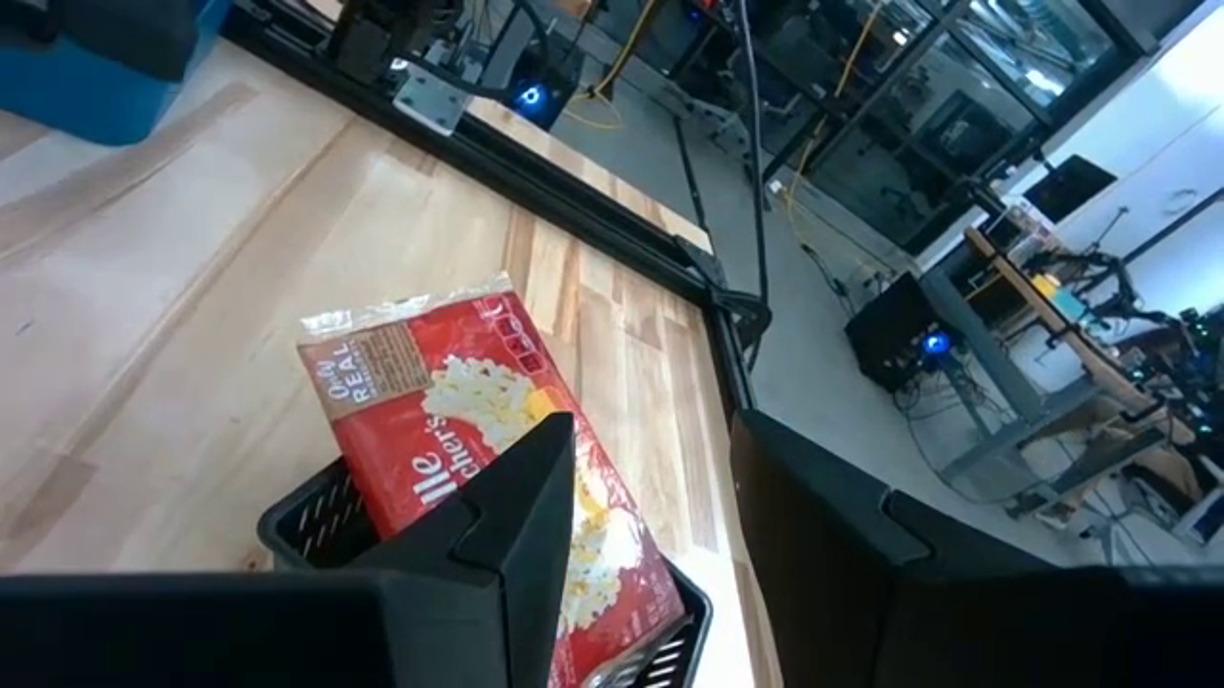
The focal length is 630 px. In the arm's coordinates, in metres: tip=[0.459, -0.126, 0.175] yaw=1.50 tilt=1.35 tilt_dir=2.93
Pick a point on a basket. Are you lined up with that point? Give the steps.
Basket: pixel (316, 528)
Going straight down, the gripper lands: below the picture
Error right in the picture ≈ -0.042 m
Error up in the picture ≈ 0.058 m
Picture right, in the arm's axes = (cos(yaw), sin(yaw)) = (cos(1.50), sin(1.50)) = (0.071, 0.997)
Picture up, in the arm's axes = (-sin(yaw), cos(yaw)) = (-0.997, 0.071)
Move = error right * picture right + error up * picture up = -0.042 * (0.071, 0.997) + 0.058 * (-0.997, 0.071) = (-0.061, -0.038) m
New position = tip + move = (0.459, -0.126) + (-0.061, -0.038) = (0.398, -0.164) m
Length of the move = sqrt((-0.061)^2 + (-0.038)^2) = 0.072 m
Lined up (within 0.02 m)? 0.072 >= 0.02, so no
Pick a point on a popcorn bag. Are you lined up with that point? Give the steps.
Popcorn bag: pixel (435, 375)
Going straight down, the gripper lands: below the picture
Error right in the picture ≈ -0.028 m
Error up in the picture ≈ 0.109 m
Picture right, in the arm's axes = (cos(yaw), sin(yaw)) = (cos(1.50), sin(1.50)) = (0.071, 0.997)
Picture up, in the arm's axes = (-sin(yaw), cos(yaw)) = (-0.997, 0.071)
Move = error right * picture right + error up * picture up = -0.028 * (0.071, 0.997) + 0.109 * (-0.997, 0.071) = (-0.111, -0.020) m
New position = tip + move = (0.459, -0.126) + (-0.111, -0.020) = (0.348, -0.146) m
Length of the move = sqrt((-0.111)^2 + (-0.020)^2) = 0.113 m
Lined up (within 0.02 m)? 0.113 >= 0.02, so no
